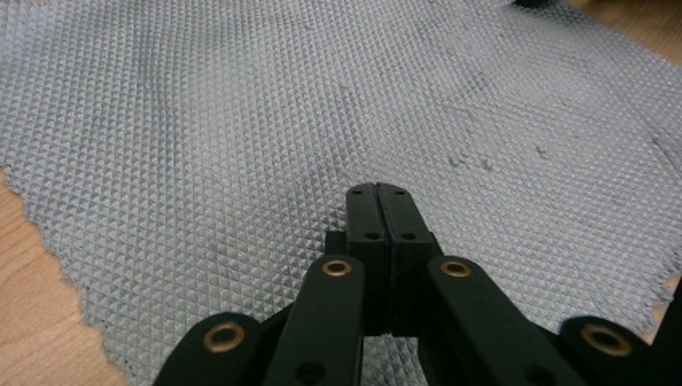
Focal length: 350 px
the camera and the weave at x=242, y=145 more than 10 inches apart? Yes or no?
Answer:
no
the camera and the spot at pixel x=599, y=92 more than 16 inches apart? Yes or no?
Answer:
no
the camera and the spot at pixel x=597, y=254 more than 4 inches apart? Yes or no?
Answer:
yes
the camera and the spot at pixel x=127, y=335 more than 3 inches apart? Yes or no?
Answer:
yes
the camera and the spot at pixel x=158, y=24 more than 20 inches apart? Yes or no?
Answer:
no
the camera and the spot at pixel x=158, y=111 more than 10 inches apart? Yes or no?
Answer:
no
